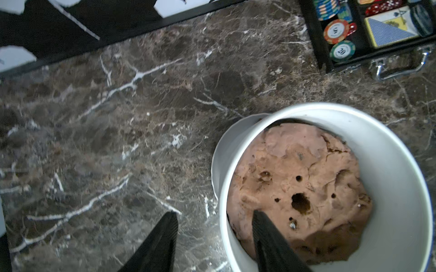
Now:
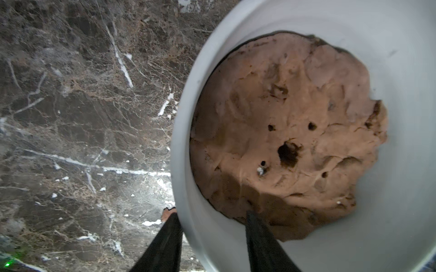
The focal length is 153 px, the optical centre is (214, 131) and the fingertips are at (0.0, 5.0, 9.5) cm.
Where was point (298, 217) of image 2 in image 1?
[342, 235]
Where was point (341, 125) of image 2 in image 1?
[315, 164]
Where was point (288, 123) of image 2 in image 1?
[284, 190]
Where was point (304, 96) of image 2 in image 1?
[280, 169]
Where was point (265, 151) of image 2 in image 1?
[285, 214]
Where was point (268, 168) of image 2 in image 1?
[296, 220]
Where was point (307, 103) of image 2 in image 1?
[285, 170]
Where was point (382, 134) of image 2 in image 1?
[343, 149]
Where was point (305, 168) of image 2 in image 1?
[317, 202]
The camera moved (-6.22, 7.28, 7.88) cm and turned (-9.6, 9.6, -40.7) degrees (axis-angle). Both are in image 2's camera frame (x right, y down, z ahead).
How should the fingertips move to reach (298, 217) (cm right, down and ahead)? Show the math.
Same point in image 1: (342, 235)
Lens distortion: small, but non-square pixels can throw off triangulation
Depth ≈ 13.5 cm
Right of the camera ≈ 7.4 cm
Down from the camera ≈ 7.1 cm
Offset = (right, down, depth) - fingertips = (7.4, 7.1, 13.5) - (0.0, 5.0, 9.5) = (7.4, 2.1, 4.0) cm
Is that point where the fingertips would close? no
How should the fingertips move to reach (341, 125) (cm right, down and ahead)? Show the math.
Same point in image 1: (315, 164)
Lens distortion: small
Without the rotation = (315, 164) rotated by (9.6, -9.6, 40.7) degrees = (248, 181)
Parallax in x = 248 - 341 = -93 px
Pixels from centre = 248 - 214 = 34 px
Depth = (focal length · move right - pixels from centre · move ahead) / parallax = (153 · (-6.22) - 34 · 7.88) / (-93) = (-951.66 - 267.92) / (-93) = -1219.58 / (-93) = 13.1 cm
Right of the camera = (x - centre x) · depth / focal length = (341 - 214) · 13.1 / 153 = 10.9 cm
Down from the camera = (y - centre y) · depth / focal length = (125 - 131) · 13.1 / 153 = -0.5 cm
Offset = (right, down, depth) - fingertips = (10.9, -0.5, 13.1) - (0.0, 5.0, 9.5) = (10.9, -5.5, 3.6) cm
Is that point where the fingertips would close? no
